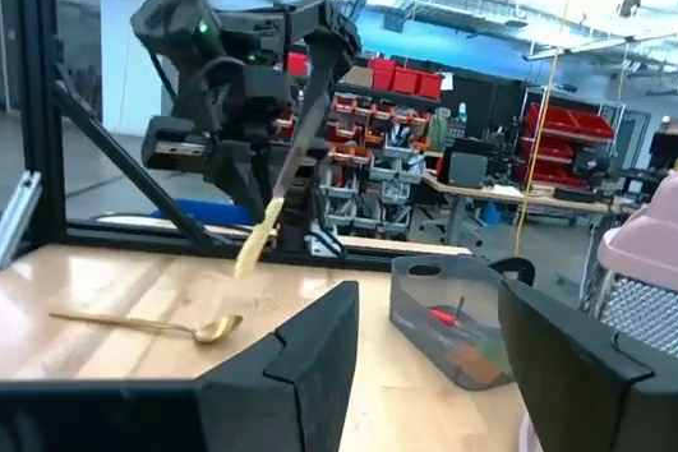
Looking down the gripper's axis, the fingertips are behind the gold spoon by 28.0 cm.
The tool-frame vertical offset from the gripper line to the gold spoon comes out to 20.9 cm down.
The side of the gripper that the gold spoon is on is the left.
